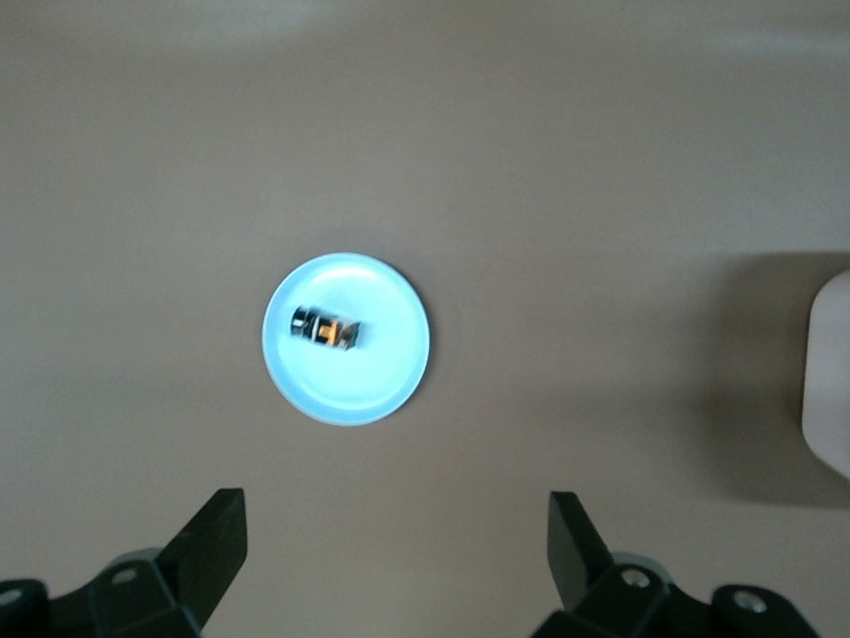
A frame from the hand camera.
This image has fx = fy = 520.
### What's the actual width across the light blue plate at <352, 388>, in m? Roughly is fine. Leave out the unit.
0.19

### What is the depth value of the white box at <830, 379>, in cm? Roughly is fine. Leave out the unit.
45

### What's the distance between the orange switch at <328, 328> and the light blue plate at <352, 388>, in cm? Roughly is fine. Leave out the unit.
8

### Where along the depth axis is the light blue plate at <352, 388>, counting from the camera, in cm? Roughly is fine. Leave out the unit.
57

